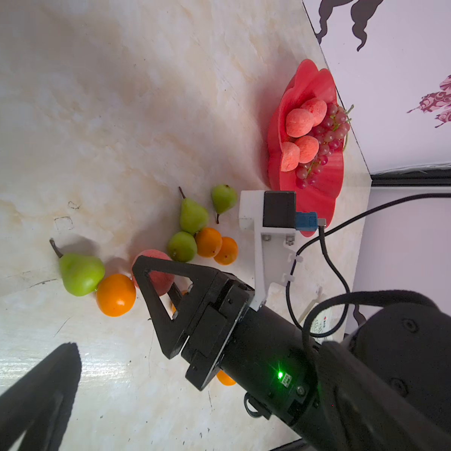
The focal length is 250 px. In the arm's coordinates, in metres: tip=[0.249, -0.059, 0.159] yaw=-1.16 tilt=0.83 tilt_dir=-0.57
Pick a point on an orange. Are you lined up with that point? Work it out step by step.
Orange: pixel (116, 288)
Spot straight below the gripper: (79, 282)
Gap right in the picture: about 0.028 m
Gap up in the picture: about -0.010 m
Picture right, in the arm's axes = (cos(yaw), sin(yaw)) = (cos(-1.16), sin(-1.16)) = (0.399, -0.917)
Picture up, in the arm's axes = (-sin(yaw), cos(yaw)) = (0.917, 0.399)
Move = gap right * picture right + gap up * picture up = 0.028 * (0.399, -0.917) + (-0.010) * (0.917, 0.399) = (0.002, -0.030) m
Goal = tip + move = (0.249, -0.059) + (0.002, -0.030) = (0.251, -0.089) m
Distance to move = sqrt(0.002^2 + (-0.030)^2) = 0.030 m
Lined up (within 0.02 m)? 0.030 >= 0.02, so no
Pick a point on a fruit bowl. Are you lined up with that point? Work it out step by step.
Fruit bowl: pixel (311, 83)
Spot straight below the gripper: (79, 282)
Gap right in the picture: about 0.356 m
Gap up in the picture: about 0.236 m
Picture right, in the arm's axes = (cos(yaw), sin(yaw)) = (cos(-1.16), sin(-1.16)) = (0.399, -0.917)
Picture up, in the arm's axes = (-sin(yaw), cos(yaw)) = (0.917, 0.399)
Move = gap right * picture right + gap up * picture up = 0.356 * (0.399, -0.917) + 0.236 * (0.917, 0.399) = (0.358, -0.232) m
Goal = tip + move = (0.249, -0.059) + (0.358, -0.232) = (0.607, -0.291) m
Distance to move = sqrt(0.358^2 + (-0.232)^2) = 0.427 m
Lined up (within 0.02 m)? 0.427 >= 0.02, so no
